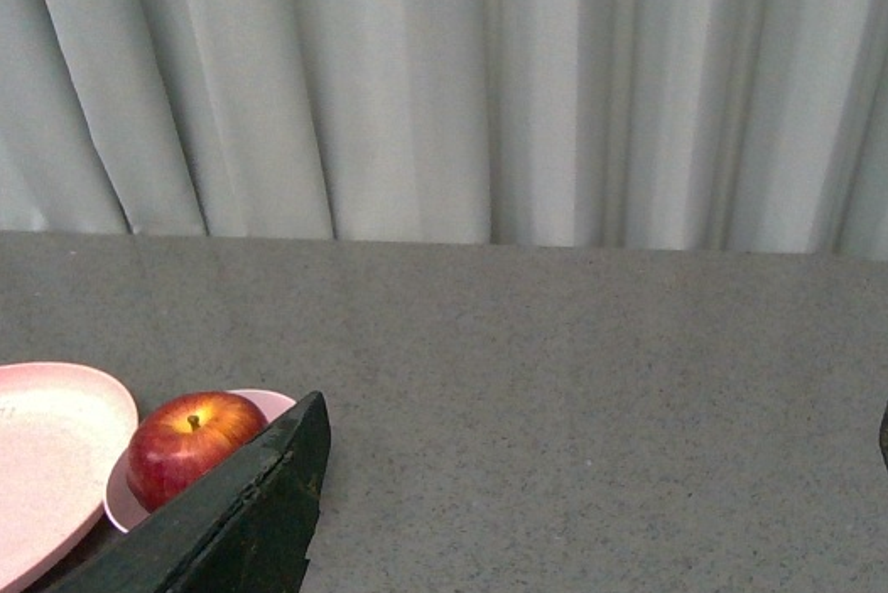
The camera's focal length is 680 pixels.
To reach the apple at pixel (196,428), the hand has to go left.
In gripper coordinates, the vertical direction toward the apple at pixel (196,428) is down.
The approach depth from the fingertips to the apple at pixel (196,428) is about 0.21 m.
